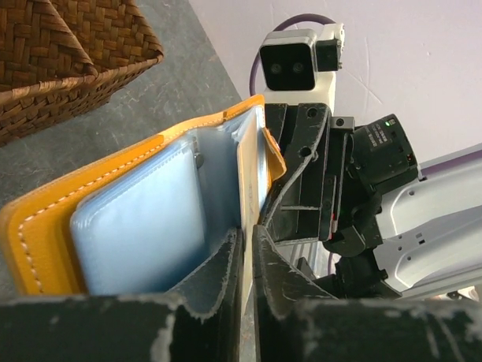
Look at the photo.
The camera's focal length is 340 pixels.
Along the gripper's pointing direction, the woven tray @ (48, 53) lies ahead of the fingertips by five inches.
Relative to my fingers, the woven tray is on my left.
